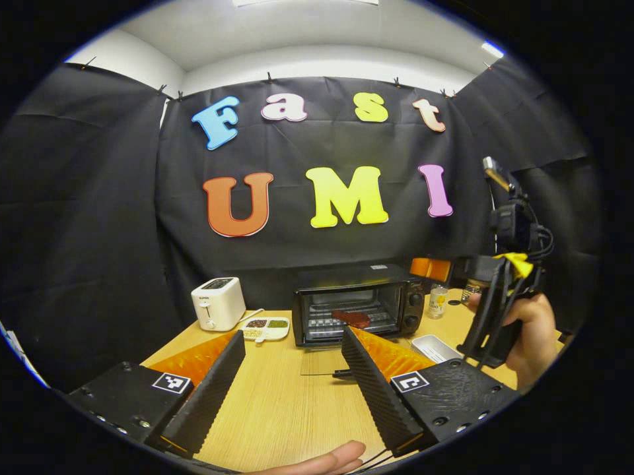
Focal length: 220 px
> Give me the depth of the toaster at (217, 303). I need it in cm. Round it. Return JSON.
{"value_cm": 55}
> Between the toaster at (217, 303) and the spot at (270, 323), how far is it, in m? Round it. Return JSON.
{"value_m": 0.19}
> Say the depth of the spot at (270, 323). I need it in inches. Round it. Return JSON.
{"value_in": 24}
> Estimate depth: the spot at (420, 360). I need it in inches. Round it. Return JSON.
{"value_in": 3}
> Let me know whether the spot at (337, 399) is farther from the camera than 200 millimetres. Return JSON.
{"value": true}
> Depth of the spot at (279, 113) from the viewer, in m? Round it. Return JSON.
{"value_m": 0.84}
